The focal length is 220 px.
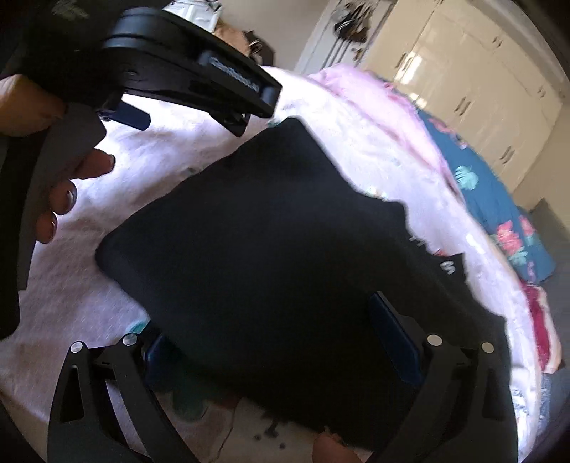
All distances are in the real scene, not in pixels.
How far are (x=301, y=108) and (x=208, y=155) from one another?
302mm

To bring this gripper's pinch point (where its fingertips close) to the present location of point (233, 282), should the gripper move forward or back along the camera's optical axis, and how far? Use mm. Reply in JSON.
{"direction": "back", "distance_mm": 28}

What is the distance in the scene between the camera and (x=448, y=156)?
0.720 metres

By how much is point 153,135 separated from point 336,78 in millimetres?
1063

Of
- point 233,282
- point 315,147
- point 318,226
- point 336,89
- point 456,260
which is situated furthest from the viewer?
point 336,89

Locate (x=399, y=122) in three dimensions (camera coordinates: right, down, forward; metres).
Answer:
(0.544, -0.520, 0.818)

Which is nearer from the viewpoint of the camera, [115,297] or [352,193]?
[115,297]

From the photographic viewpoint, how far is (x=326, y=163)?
191mm

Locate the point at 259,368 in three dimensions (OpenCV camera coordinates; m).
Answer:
(-0.011, 0.061, 0.085)

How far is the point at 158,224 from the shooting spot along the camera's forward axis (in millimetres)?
101

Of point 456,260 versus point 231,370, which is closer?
point 231,370

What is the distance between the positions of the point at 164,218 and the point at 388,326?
0.124m

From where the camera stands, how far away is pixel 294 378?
88 millimetres

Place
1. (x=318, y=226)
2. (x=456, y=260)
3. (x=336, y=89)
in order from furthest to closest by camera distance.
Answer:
1. (x=336, y=89)
2. (x=456, y=260)
3. (x=318, y=226)

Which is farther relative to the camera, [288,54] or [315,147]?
[288,54]

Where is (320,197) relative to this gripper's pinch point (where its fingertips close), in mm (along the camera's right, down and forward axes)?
(27, -64, 34)

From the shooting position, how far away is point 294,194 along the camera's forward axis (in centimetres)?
15.4

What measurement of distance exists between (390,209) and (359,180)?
0.242 feet

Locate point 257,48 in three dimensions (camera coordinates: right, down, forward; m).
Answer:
(-0.237, -1.707, 1.455)

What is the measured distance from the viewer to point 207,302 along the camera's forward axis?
9.1cm

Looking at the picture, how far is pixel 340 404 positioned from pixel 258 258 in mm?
92

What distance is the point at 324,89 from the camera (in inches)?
18.07

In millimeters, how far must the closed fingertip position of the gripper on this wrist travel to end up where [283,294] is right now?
22

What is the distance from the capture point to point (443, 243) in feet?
0.930

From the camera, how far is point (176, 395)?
0.240ft

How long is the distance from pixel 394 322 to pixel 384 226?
12.0cm

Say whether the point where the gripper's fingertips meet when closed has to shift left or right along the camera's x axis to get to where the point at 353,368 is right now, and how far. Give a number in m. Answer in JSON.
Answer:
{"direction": "right", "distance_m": 0.037}
